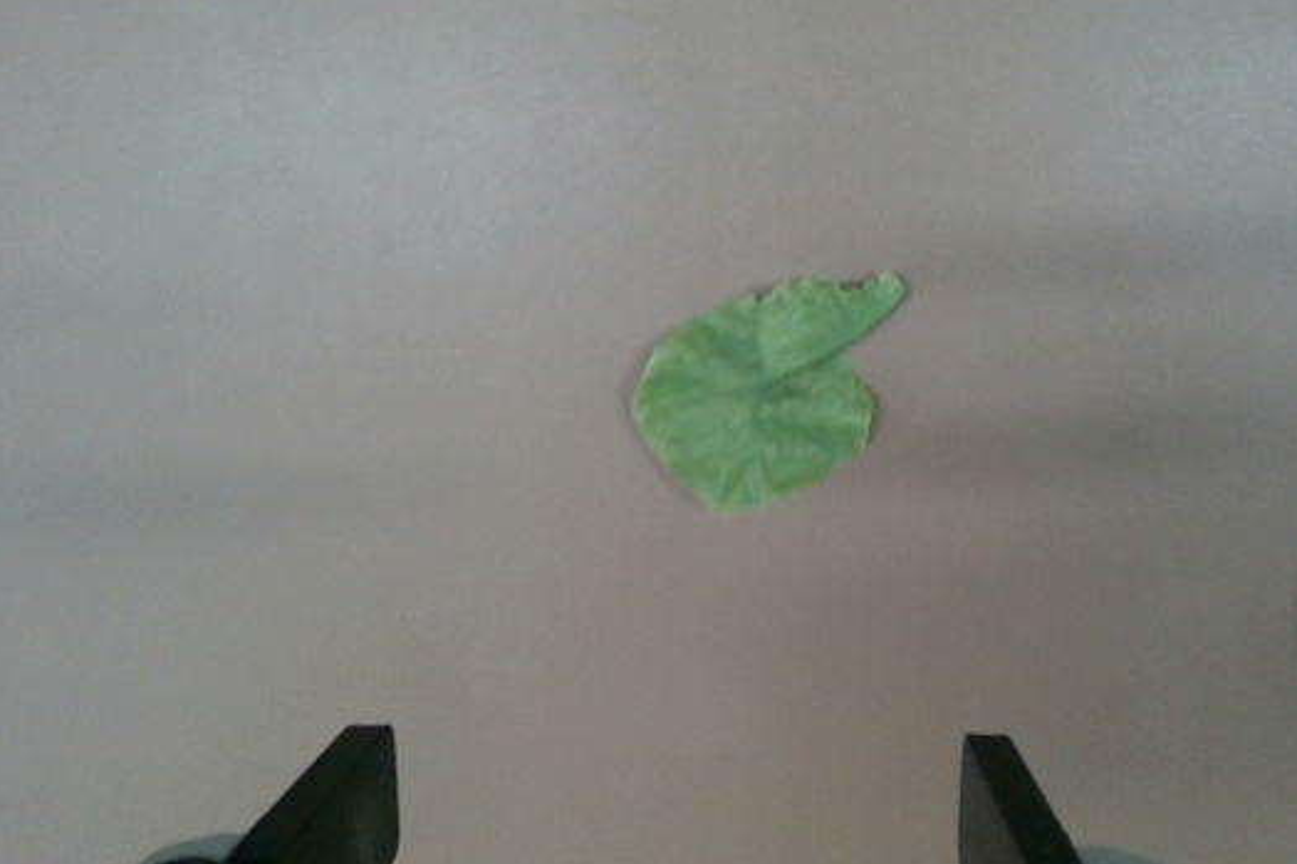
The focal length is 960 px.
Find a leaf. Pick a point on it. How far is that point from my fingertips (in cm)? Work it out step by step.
Where the fingertips would meet: at (680, 782), depth ≈ 16.4 cm
Leaf: at (751, 402), depth ≈ 48.6 cm
Forward = object depth − fingertip depth = 48.6 − 16.4 = 32.2 cm
Right of the fingertips ≈ 1.6 cm
Down from the fingertips ≈ -7.1 cm
Distance = √(forward² + right² + down²) = √(32.2² + 1.6² + (-7.1)²) = 33.0 cm
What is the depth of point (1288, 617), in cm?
51.2
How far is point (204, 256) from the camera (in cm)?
47.8
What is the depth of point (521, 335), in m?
0.485
